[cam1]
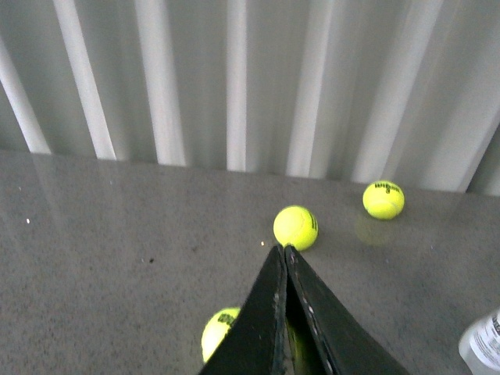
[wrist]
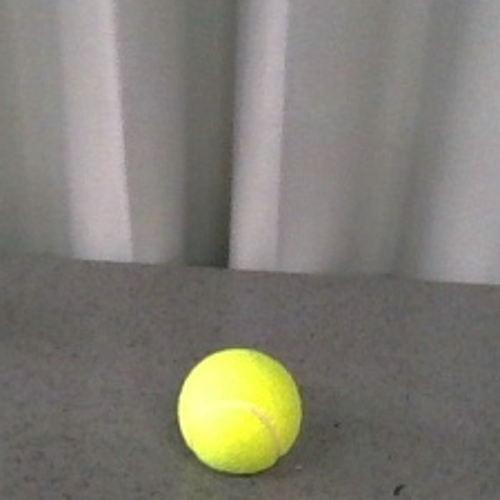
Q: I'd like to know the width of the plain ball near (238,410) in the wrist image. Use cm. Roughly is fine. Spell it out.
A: seven centimetres
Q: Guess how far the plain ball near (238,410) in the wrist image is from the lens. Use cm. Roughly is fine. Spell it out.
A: forty-seven centimetres
